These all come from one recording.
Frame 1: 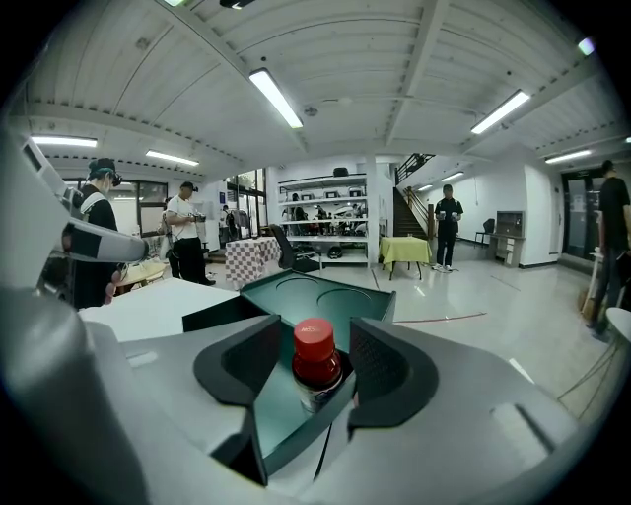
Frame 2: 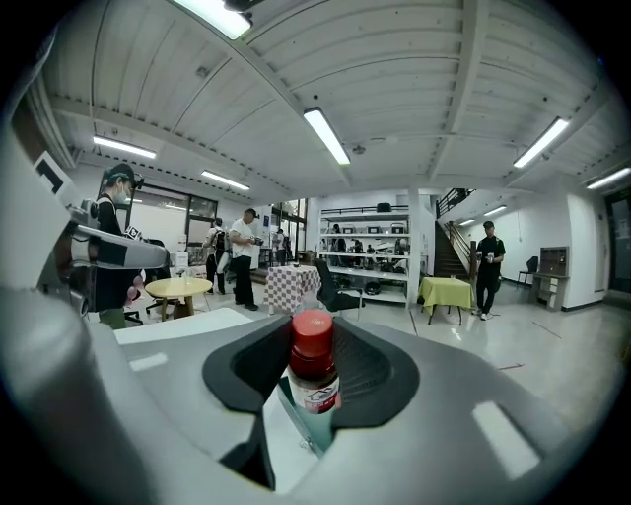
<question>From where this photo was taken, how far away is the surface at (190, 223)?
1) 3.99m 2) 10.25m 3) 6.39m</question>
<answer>1)</answer>
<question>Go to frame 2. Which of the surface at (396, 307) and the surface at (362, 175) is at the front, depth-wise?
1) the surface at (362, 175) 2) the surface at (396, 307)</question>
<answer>2)</answer>
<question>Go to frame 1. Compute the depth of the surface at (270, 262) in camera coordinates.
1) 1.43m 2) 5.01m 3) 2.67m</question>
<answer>3)</answer>
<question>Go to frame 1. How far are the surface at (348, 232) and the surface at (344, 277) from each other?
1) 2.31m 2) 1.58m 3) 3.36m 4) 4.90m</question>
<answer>2)</answer>
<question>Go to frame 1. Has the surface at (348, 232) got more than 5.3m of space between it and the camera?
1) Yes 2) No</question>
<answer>2)</answer>
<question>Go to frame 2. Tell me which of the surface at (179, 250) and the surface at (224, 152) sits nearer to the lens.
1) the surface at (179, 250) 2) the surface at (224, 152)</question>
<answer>2)</answer>
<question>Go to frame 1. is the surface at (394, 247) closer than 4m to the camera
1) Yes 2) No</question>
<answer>1)</answer>
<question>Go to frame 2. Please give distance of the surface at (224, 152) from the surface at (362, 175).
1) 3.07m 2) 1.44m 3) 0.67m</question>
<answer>1)</answer>
